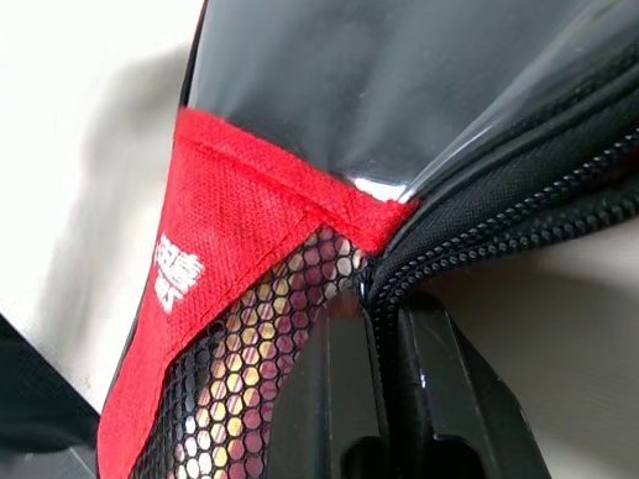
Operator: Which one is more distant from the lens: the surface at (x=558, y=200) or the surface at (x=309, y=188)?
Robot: The surface at (x=309, y=188).
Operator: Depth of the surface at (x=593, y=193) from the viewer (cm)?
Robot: 6.8 centimetres.
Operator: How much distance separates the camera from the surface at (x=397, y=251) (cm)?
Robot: 8.3 centimetres.
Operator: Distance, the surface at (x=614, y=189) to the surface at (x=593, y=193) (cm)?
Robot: 0.3 centimetres.
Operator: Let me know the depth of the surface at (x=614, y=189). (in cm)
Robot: 6.7 centimetres.
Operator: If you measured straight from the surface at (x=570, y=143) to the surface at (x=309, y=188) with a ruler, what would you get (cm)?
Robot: 5.1 centimetres.
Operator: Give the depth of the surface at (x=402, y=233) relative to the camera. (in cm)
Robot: 8.3 centimetres.
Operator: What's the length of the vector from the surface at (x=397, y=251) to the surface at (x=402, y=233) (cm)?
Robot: 0.3 centimetres.
